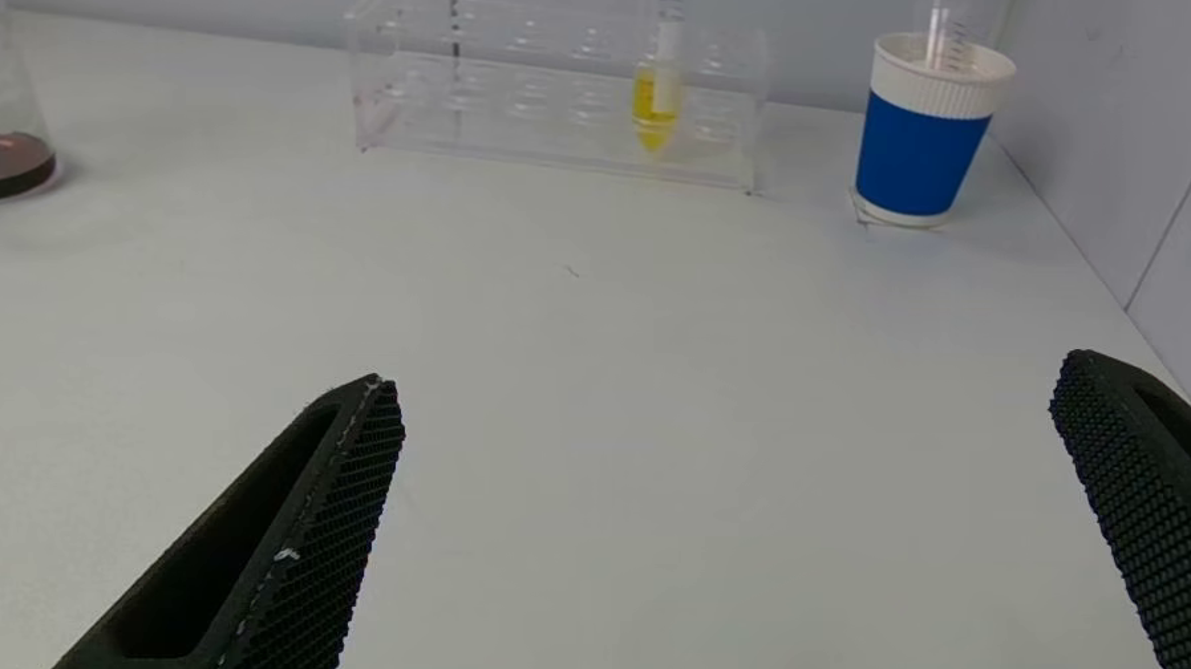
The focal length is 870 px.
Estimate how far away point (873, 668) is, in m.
0.26
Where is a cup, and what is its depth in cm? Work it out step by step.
Location: (934, 105)
Edges: (911, 226), (943, 70)
Size in the image = sqrt((943 - 911)^2 + (226 - 70)^2) = 159 px
Physical size: about 8.9 cm
Distance = focal length * physical size / size in the image = 870 * 8.9 / 159 = 48.7 cm
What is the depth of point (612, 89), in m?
0.58
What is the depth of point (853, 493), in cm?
32.2
